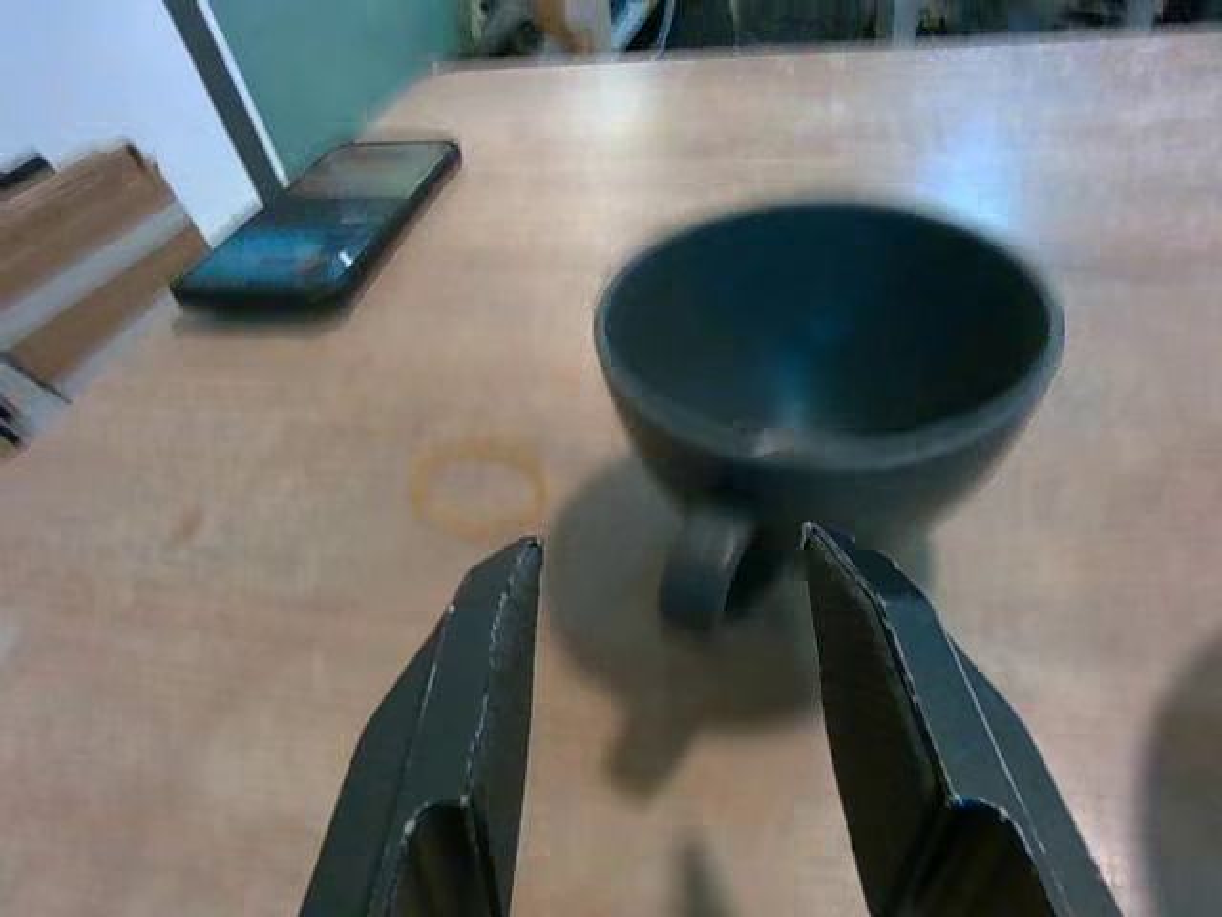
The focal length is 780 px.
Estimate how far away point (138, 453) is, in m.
0.269
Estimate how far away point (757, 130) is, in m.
0.392
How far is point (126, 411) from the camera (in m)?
0.289
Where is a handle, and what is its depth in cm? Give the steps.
Position in the image: (715, 572)
Endpoints: (691, 630), (742, 513)
Span in the image = √((742 − 691)² + (630 − 513)²) = 128 px
Real span ≈ 2.4 cm
Depth = focal length × real span ÷ span in the image = 780 × 2.4 ÷ 128 = 14.6 cm
